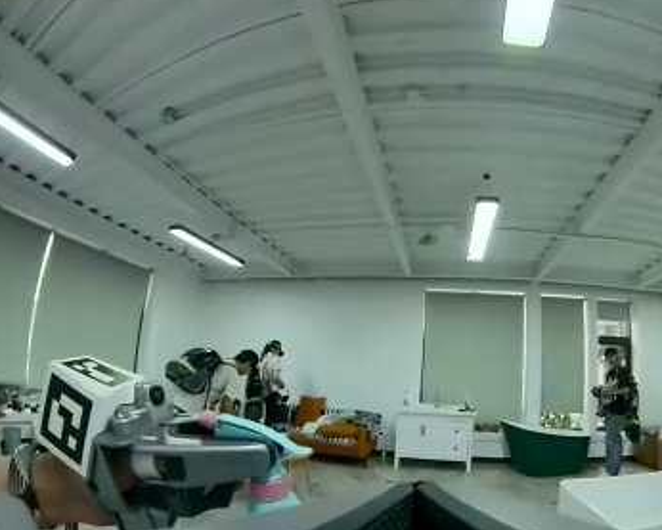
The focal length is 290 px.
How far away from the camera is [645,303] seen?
2.858 metres

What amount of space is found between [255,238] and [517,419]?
4.488m

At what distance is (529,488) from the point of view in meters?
1.931

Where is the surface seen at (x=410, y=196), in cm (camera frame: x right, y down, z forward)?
(73.7, -68.9, 280.3)

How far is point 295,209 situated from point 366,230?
0.852 metres

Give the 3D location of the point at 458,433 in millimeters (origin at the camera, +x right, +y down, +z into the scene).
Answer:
(1495, 2043, 2887)

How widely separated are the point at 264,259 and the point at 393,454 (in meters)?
3.356

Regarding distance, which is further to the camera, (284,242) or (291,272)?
(291,272)

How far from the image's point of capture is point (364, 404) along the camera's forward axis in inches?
156.51

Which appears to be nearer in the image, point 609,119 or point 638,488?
point 638,488

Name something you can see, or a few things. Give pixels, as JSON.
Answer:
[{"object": "bottle", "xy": [242, 435]}]

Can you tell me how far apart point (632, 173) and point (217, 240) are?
4759mm

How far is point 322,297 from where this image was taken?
4878 mm

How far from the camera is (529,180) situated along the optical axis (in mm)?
2162

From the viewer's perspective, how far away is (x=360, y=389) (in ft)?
13.406

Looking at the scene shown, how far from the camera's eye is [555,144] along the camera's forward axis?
5.671 ft

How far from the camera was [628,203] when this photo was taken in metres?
1.882

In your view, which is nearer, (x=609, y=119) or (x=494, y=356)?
(x=609, y=119)
